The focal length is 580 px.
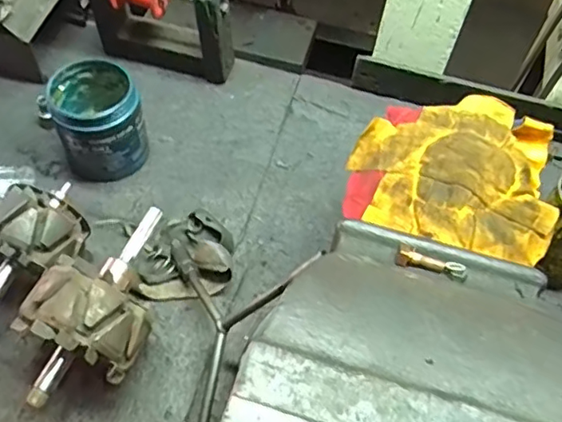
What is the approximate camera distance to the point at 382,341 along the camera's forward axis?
293 mm

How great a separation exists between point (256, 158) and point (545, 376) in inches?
18.07

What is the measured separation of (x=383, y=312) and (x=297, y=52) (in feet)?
2.645

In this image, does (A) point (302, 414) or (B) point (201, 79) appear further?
(B) point (201, 79)

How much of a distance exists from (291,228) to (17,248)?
27.8 centimetres

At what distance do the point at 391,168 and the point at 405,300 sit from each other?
18.0cm

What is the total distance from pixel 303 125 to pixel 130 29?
0.250 m

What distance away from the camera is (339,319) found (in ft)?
0.988

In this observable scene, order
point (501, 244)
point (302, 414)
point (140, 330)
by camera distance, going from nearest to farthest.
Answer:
point (302, 414) < point (501, 244) < point (140, 330)

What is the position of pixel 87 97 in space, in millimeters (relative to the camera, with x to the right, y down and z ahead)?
(-220, -129, 658)

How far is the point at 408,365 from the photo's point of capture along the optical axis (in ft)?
0.928

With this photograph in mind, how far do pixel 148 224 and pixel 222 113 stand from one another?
0.754 feet

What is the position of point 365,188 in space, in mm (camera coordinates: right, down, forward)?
(70, -19, 480)

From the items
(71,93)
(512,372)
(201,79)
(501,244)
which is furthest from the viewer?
(201,79)

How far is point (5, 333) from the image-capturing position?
552 millimetres

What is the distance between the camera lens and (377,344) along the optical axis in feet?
0.956

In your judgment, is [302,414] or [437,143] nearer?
[302,414]

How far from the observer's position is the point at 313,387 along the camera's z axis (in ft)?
0.871

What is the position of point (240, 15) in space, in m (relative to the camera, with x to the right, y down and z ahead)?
(-0.074, -0.359, 1.063)

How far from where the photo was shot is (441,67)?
2.737 ft

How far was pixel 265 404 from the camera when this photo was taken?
0.849ft

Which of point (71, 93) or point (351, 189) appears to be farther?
point (71, 93)

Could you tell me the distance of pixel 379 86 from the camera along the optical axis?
0.749 meters
